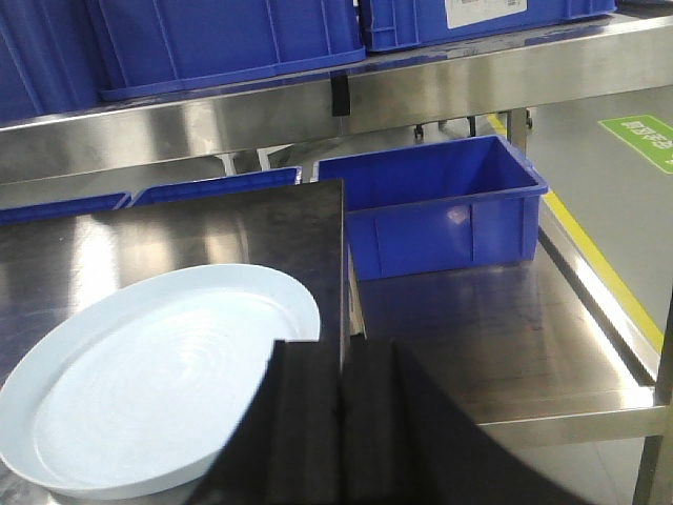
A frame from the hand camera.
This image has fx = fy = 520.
Camera-wise, the blue bin at (443, 209) or the spot at pixel (40, 71), which is closer? Answer in a sentence.
It looks like the spot at pixel (40, 71) is nearer.
Tell me how far into the scene the spot at pixel (304, 103) sits, measured from the camera. (Unit: metres) Tell me briefly.
0.520 m, roughly.
Which object has the greater depth, the spot at pixel (267, 456) or the spot at pixel (113, 420)? Answer in a sentence.
The spot at pixel (113, 420) is further.
How much more distant than the spot at pixel (508, 24) is the spot at pixel (442, 341)? (Unit: metres) Answer in a sentence.
It's 0.266 m deeper.
depth from camera for the spot at pixel (297, 38)
(Unit: metres) Answer in a sentence.
I'd say 0.667 m.
Between the spot at pixel (442, 341) and the blue bin at (443, 209), what's the distance? (Unit: metres) Answer in a sentence.
My estimate is 0.264 m.
